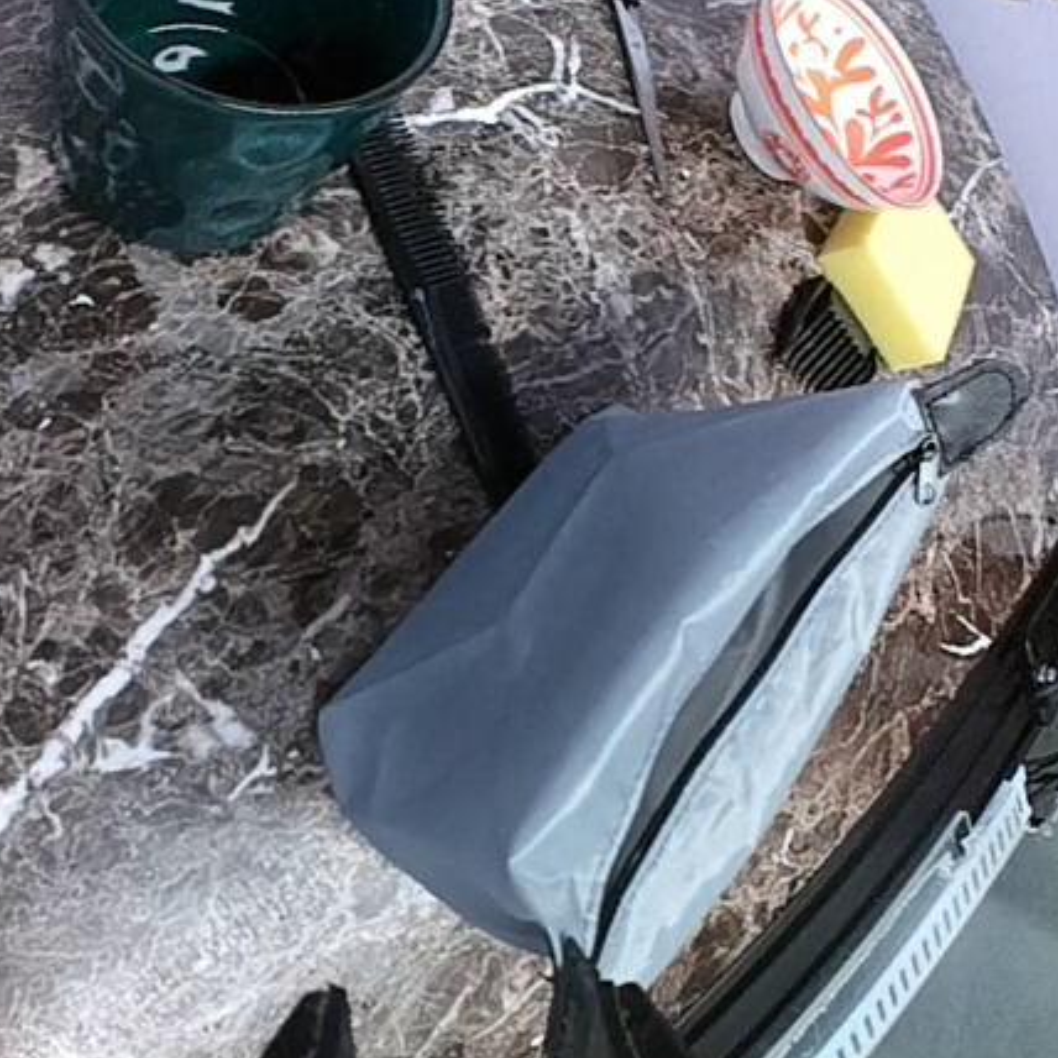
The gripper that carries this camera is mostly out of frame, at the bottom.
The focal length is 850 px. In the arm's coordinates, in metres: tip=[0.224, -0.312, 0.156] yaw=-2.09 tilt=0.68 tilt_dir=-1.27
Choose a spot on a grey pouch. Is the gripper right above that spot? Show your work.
Grey pouch: at (569, 745)
Where the gripper would land: (216, 806)
Error right in the image ≈ 0.048 m
Error up in the image ≈ 0.025 m
Image right, in the arm's axes = (cos(yaw), sin(yaw)) = (cos(-2.09), sin(-2.09)) = (-0.496, -0.868)
Image up, in the arm's axes = (-sin(yaw), cos(yaw)) = (0.868, -0.496)
Move = error right × image right + error up × image up = 0.048 × (-0.496, -0.868) + 0.025 × (0.868, -0.496) = (-0.002, -0.054) m
New position = tip + move = (0.224, -0.312) + (-0.002, -0.054) = (0.222, -0.366) m
Length of the move = √((-0.002)² + (-0.054)²) = 0.054 m
Lined up (within 0.02 m)? 0.054 ≥ 0.02, so no
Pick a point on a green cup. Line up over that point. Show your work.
Green cup: at (174, 169)
Where the gripper would land: (216, 806)
Error right in the image ≈ -0.024 m
Error up in the image ≈ 0.150 m
Image right, in the arm's axes = (cos(yaw), sin(yaw)) = (cos(-2.09), sin(-2.09)) = (-0.496, -0.868)
Image up, in the arm's axes = (-sin(yaw), cos(yaw)) = (0.868, -0.496)
Move = error right × image right + error up × image up = -0.024 × (-0.496, -0.868) + 0.150 × (0.868, -0.496) = (0.142, -0.054) m
New position = tip + move = (0.224, -0.312) + (0.142, -0.054) = (0.366, -0.366) m
Length of the move = √(0.142² + (-0.054)²) = 0.152 m
Lined up before the move (within 0.02 m)? 0.152 ≥ 0.02, so no
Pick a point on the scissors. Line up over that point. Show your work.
Scissors: at (631, 38)
Where the gripper would land: (216, 806)
Error right in the image ≈ 0.154 m
Error up in the image ≈ 0.284 m
Image right, in the arm's axes = (cos(yaw), sin(yaw)) = (cos(-2.09), sin(-2.09)) = (-0.496, -0.868)
Image up, in the arm's axes = (-sin(yaw), cos(yaw)) = (0.868, -0.496)
Move = error right × image right + error up × image up = 0.154 × (-0.496, -0.868) + 0.284 × (0.868, -0.496) = (0.170, -0.275) m
New position = tip + move = (0.224, -0.312) + (0.170, -0.275) = (0.394, -0.587) m
Length of the move = √(0.170² + (-0.275)²) = 0.323 m
Lined up before the move (within 0.02 m)? 0.323 ≥ 0.02, so no
